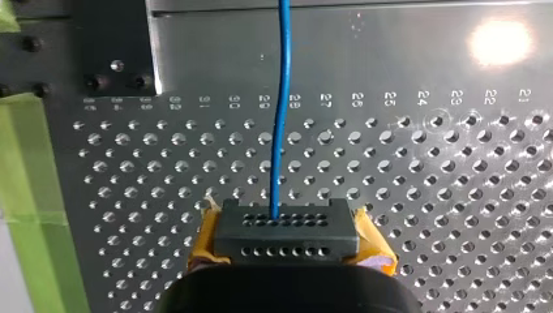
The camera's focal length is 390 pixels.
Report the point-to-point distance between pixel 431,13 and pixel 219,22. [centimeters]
12.6

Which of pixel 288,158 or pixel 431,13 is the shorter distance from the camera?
pixel 431,13

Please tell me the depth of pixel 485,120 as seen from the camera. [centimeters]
24.7

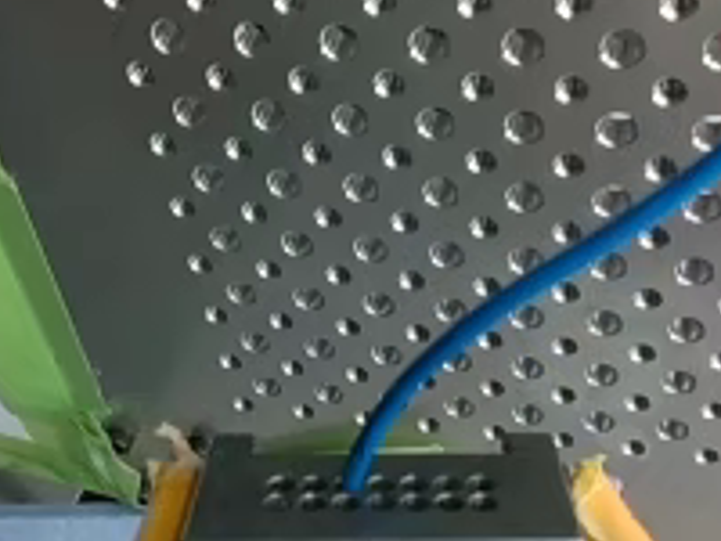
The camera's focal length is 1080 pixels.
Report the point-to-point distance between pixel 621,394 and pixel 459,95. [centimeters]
10.5

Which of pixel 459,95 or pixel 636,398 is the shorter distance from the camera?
pixel 459,95

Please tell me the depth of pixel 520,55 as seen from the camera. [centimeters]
23.7

